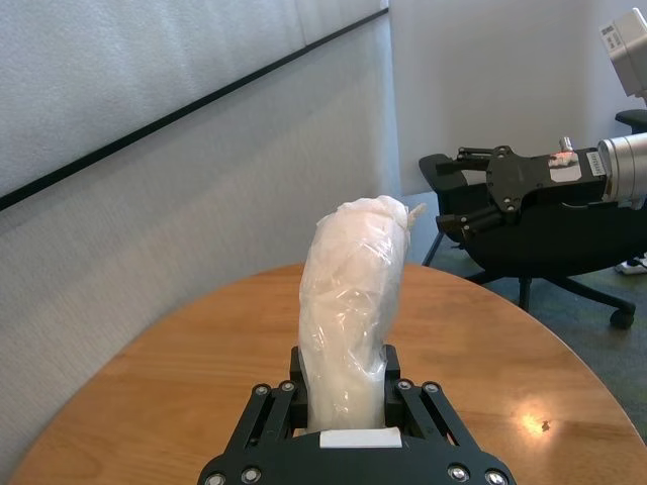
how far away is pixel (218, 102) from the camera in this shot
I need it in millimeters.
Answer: Approximately 638 millimeters
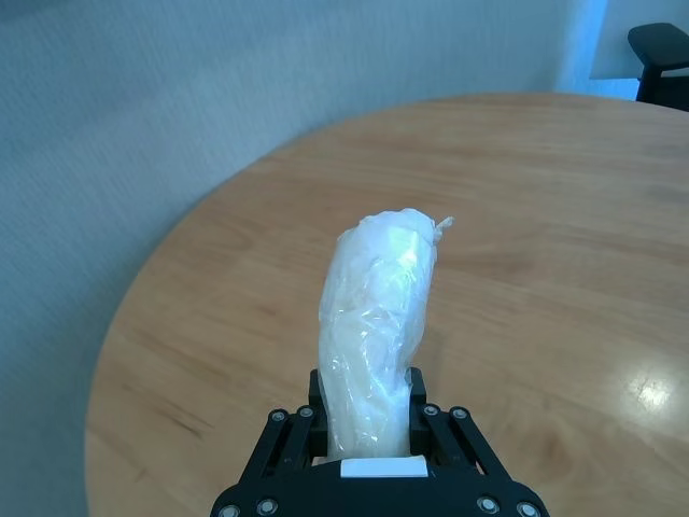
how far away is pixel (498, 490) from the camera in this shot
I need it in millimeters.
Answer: Approximately 97 millimeters
